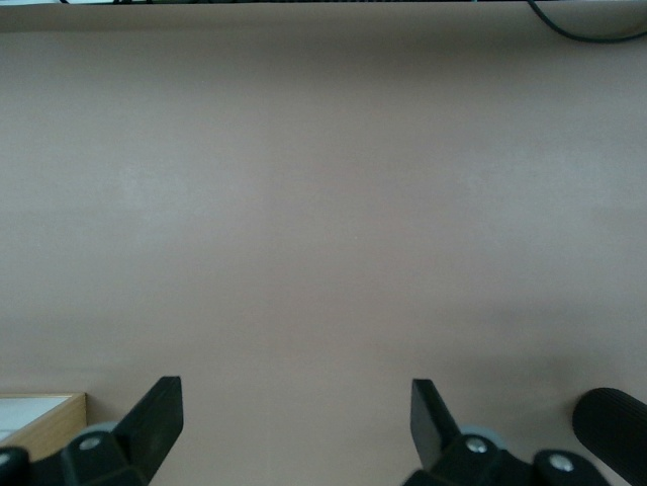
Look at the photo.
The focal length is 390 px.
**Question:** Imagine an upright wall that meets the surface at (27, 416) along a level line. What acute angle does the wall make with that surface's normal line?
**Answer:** Approx. 89 degrees

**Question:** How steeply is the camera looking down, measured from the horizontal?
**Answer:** Approx. 88 degrees

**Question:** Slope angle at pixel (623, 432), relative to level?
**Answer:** Approx. 87 degrees

